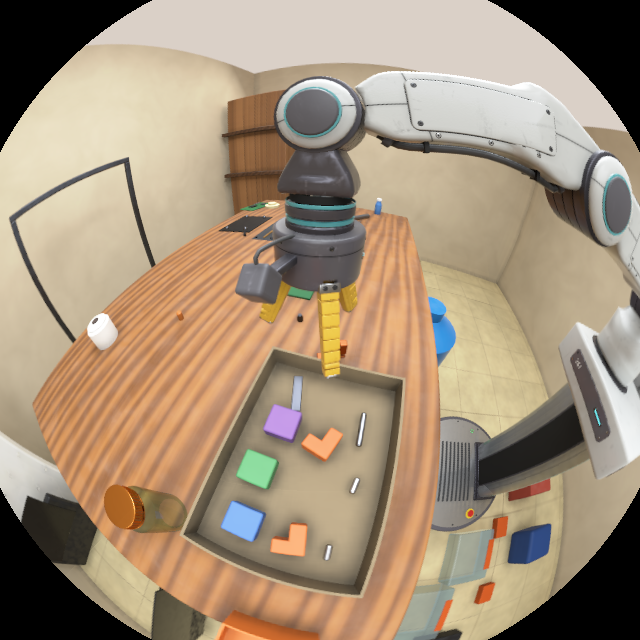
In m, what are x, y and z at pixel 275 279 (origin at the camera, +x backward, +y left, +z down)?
(-0.150, 0.031, -0.029)

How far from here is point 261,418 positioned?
0.350m

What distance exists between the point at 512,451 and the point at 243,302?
3.564 feet

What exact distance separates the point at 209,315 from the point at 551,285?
270.3 cm

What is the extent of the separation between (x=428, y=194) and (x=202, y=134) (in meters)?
2.470

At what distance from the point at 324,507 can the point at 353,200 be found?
0.399m

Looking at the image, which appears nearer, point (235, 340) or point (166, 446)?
point (166, 446)

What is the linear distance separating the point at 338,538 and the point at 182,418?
341 millimetres

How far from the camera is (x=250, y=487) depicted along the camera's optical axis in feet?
0.846

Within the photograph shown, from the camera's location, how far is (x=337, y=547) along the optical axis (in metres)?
0.192

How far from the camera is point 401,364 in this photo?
0.448 meters

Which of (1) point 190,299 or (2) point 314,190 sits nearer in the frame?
(2) point 314,190

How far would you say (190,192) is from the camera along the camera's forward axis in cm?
151.6

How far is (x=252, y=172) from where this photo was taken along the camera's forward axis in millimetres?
1736

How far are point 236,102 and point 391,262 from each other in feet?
7.421

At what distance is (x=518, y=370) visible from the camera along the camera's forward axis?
4.303 feet

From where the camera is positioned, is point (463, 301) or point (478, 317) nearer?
point (478, 317)

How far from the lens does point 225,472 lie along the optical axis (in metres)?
0.270

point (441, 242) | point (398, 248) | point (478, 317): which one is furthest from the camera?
point (441, 242)

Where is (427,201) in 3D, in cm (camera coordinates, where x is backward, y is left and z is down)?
(-205.9, -125.0, -137.7)

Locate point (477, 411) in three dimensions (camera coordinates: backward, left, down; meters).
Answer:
(-1.095, -1.048, 0.609)

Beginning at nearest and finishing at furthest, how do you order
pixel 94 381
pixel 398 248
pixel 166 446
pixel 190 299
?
pixel 166 446 → pixel 94 381 → pixel 190 299 → pixel 398 248

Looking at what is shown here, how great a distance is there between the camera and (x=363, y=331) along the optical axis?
517 mm
